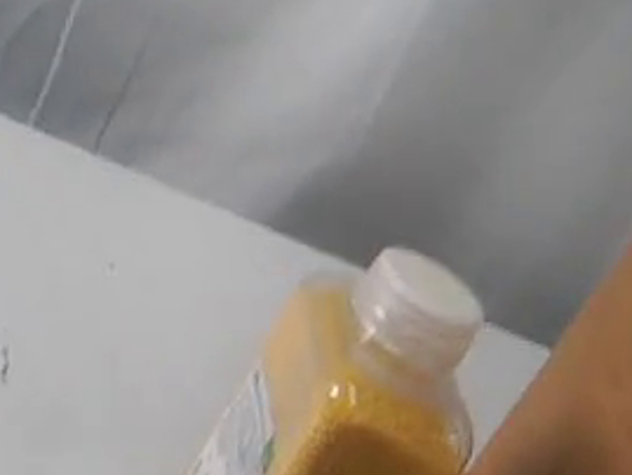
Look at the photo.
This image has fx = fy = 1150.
pixel (x=360, y=226) z-depth = 88 cm.
pixel (x=534, y=344) depth estimate = 88 cm.
closer: pixel (x=358, y=306) or pixel (x=243, y=55) = Pixel (x=358, y=306).
pixel (x=433, y=210) z-depth = 89 cm.
distance from camera to pixel (x=412, y=132) = 86 cm.
viewer distance to pixel (x=179, y=85) = 82 cm.
point-to-point distance pixel (x=358, y=306)–pixel (x=534, y=344) = 54 cm.
